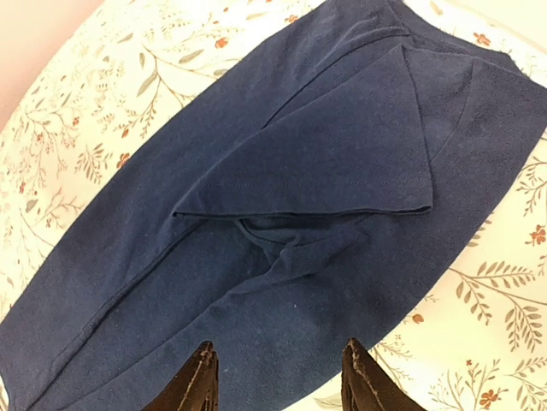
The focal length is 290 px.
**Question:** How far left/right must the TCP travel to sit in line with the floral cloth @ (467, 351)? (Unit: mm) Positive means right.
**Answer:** 117

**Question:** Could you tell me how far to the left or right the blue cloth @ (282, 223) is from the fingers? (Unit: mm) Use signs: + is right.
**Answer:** 3

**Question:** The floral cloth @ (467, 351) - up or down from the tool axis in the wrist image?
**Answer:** down

